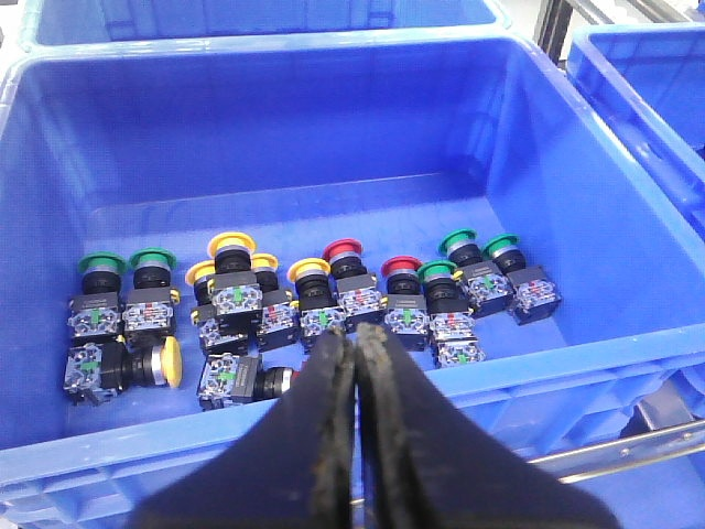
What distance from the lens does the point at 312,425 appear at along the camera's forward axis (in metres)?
0.07

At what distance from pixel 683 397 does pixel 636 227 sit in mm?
146

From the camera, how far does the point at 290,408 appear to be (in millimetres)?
79

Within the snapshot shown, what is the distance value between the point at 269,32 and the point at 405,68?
0.36m

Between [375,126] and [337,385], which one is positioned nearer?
[337,385]

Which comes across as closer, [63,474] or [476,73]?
[63,474]

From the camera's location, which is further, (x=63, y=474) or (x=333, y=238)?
(x=333, y=238)

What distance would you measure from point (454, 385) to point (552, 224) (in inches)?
9.84

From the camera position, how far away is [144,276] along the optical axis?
43.9cm

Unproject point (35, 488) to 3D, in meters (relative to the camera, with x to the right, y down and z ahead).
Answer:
(-0.140, 0.110, 0.239)

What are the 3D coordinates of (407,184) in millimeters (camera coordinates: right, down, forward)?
(58, -59, 578)

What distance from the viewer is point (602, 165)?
393mm

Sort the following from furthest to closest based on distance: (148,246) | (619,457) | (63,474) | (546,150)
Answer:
(148,246), (546,150), (619,457), (63,474)

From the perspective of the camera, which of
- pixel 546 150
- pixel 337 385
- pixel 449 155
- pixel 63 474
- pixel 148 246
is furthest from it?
pixel 449 155

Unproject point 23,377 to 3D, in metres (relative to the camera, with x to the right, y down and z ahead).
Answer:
(-0.200, 0.083, 0.330)

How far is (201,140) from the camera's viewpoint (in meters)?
0.49

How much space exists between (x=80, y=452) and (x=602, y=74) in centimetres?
45.8

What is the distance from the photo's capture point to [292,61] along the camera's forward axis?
450mm

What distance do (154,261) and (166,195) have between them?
103 millimetres

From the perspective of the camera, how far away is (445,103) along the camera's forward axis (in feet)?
1.71

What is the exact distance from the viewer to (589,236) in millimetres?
414

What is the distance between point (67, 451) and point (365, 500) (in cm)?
18.1

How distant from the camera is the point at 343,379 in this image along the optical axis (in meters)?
0.09
